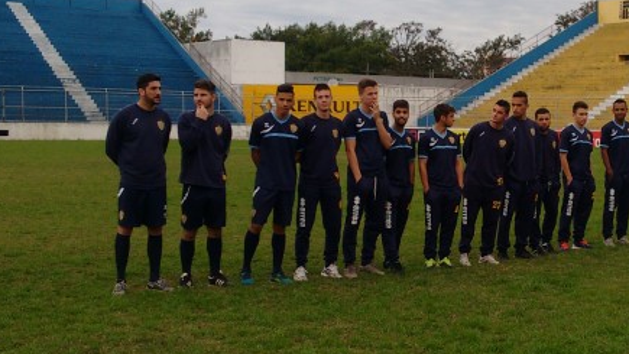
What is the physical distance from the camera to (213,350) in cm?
708

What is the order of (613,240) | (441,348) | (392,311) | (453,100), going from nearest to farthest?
(441,348) < (392,311) < (613,240) < (453,100)

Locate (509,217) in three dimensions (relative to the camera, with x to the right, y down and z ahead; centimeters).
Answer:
(238, 50, 1102)

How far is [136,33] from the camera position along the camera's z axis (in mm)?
56122

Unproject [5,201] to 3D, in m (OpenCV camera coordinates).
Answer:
(-5.26, 0.43, 17.07)

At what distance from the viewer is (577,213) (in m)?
11.8

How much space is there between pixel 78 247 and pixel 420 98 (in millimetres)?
45988

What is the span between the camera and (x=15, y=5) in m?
55.9

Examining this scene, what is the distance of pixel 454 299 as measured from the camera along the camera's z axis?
8.58 metres

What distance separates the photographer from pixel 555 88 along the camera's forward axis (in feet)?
161

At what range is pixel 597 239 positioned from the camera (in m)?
12.2

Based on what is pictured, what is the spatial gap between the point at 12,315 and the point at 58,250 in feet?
11.4

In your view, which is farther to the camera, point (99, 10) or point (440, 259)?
point (99, 10)

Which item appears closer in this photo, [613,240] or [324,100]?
[324,100]

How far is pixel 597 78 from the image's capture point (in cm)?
4829

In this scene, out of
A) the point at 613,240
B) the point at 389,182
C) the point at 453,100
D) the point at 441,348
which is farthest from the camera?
the point at 453,100

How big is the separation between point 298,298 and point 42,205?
881 cm

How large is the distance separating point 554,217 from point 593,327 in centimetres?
427

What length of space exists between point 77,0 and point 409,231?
159ft

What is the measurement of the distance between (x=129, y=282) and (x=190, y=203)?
1.16 meters

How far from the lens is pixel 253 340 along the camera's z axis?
730 cm

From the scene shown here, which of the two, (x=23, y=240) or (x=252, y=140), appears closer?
(x=252, y=140)

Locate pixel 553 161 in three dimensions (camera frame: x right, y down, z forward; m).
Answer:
(3.00, -0.20, 11.30)
